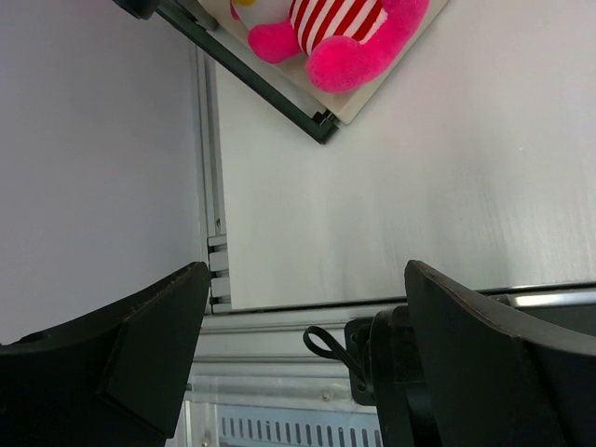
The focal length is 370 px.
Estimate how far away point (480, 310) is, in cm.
9.1
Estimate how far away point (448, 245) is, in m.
0.294
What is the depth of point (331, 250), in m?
0.340
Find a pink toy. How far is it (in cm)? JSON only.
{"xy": [352, 39], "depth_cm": 25.4}
